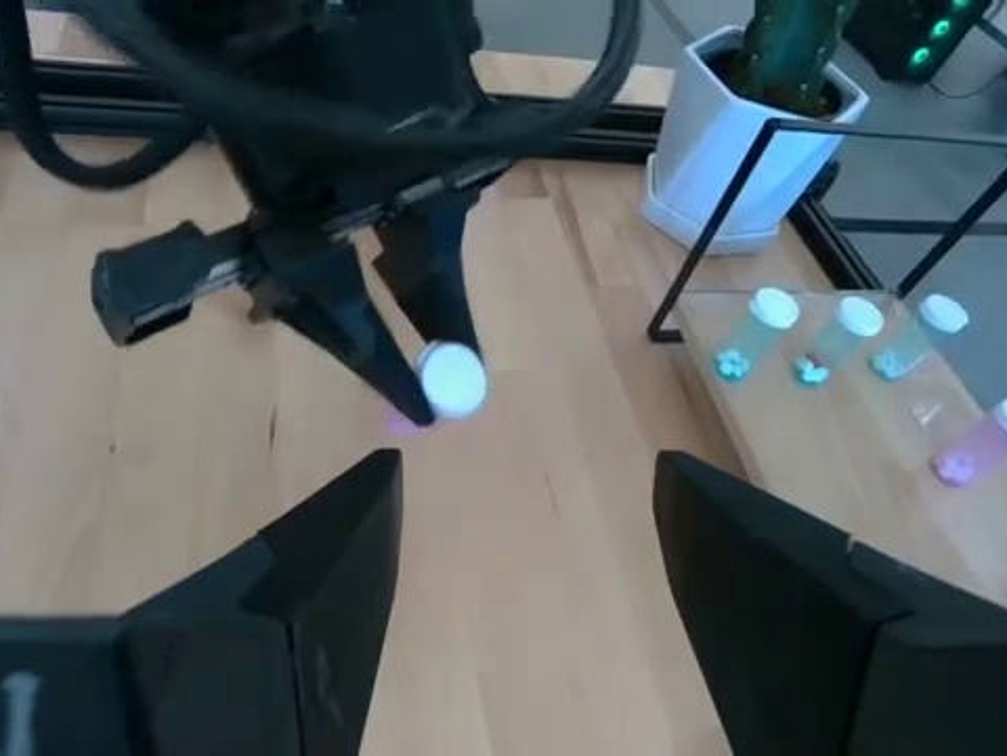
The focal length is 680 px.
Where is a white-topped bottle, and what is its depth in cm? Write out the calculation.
Position in the image: (938, 322)
Opposite edges: (882, 375), (956, 301)
Apparent span = sqrt((956 - 882)**2 + (375 - 301)**2) = 105 px
Real span ~ 6.5 cm
Distance from the camera = focal length * real span / apparent span = 680 * 6.5 / 105 = 42.1 cm
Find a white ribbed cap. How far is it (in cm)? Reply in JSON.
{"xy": [777, 307], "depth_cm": 39.6}
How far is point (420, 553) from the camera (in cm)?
37.7
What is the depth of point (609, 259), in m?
0.569
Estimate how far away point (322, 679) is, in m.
0.069
